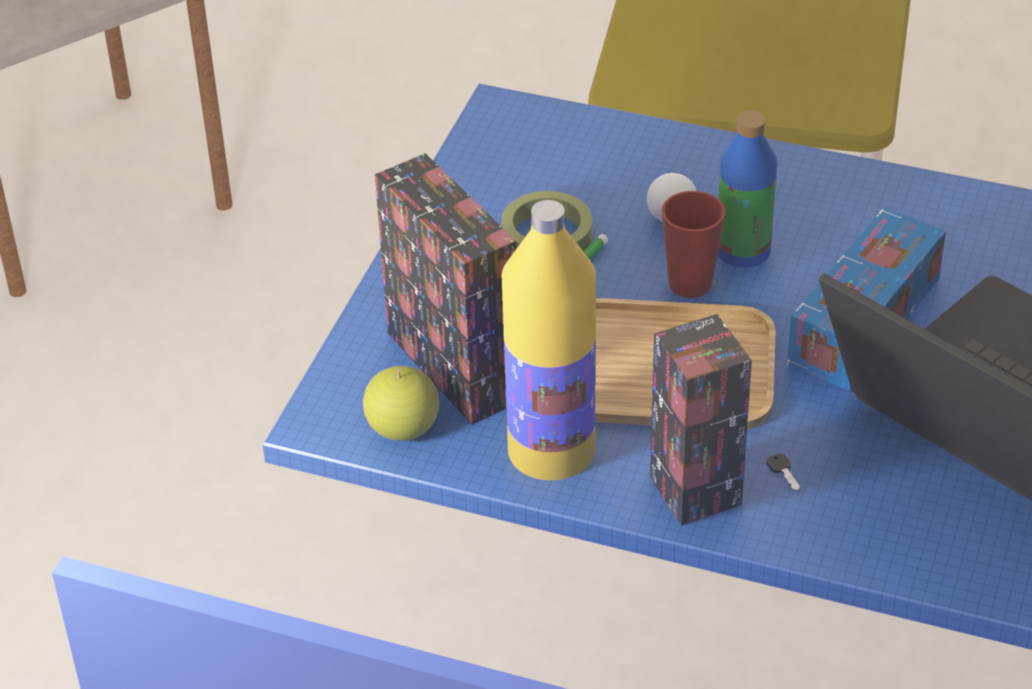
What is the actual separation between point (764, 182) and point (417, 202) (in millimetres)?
402

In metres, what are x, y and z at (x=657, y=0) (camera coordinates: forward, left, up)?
(3.391, -0.214, 0.521)

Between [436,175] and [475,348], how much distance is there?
0.18 m

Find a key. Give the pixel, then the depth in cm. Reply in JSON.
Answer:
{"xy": [783, 467], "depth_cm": 222.4}

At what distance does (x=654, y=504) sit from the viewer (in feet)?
7.21

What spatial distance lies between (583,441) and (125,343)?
1.50 m

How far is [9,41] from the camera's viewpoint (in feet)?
10.99

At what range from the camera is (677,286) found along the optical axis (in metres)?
2.41

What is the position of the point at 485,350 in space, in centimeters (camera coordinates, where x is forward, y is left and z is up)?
(222.6, 3.0, -0.6)

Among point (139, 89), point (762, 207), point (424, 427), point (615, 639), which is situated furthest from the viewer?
point (139, 89)

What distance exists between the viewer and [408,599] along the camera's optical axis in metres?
3.13

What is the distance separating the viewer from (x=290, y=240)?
3.71 metres

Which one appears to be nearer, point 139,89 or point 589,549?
point 589,549

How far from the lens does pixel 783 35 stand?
3318 millimetres

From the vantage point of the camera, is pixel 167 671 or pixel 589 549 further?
pixel 589 549

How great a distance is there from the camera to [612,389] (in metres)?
2.31

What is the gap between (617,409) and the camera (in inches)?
90.15

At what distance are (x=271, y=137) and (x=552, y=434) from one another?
1852 mm
